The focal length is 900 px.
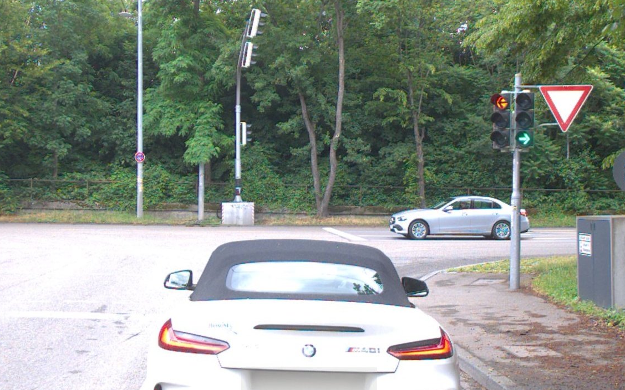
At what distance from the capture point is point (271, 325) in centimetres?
467

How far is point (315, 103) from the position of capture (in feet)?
133

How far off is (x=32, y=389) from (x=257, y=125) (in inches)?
1445

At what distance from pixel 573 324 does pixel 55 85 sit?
3365 cm

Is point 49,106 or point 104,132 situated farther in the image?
point 104,132

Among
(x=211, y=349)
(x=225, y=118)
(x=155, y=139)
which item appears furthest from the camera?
(x=225, y=118)

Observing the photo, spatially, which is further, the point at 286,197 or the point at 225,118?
the point at 225,118

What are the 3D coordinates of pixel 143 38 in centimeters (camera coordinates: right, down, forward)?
(-844, -744, 4455)

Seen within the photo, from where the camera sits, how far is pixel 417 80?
39.6m

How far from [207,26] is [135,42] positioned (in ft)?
21.1

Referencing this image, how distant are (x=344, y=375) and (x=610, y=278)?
8.65m

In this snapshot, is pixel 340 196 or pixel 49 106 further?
pixel 340 196

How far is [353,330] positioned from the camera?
4.73 m

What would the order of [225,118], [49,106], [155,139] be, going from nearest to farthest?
[49,106] → [155,139] → [225,118]

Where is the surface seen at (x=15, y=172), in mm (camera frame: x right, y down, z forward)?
(-13942, -1029, 41604)

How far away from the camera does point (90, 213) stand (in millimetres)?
40001

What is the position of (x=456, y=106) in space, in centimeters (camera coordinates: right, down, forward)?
(668, -393, 4202)

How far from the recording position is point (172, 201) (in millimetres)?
40785

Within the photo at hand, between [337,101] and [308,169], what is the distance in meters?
3.27

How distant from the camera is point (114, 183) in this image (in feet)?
134

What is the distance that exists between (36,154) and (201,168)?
7.99 m

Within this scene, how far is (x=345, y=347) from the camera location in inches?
184

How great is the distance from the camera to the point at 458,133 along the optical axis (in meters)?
41.6
